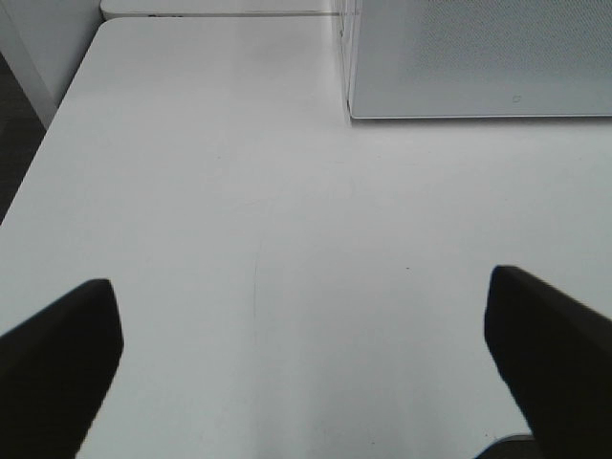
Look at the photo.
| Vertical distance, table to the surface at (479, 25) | 12 cm. |
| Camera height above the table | 35 cm. |
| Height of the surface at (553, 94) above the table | 4 cm. |
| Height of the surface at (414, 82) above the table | 6 cm. |
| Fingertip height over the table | 24 cm. |
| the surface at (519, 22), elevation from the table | 12 cm. |
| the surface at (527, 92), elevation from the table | 4 cm. |
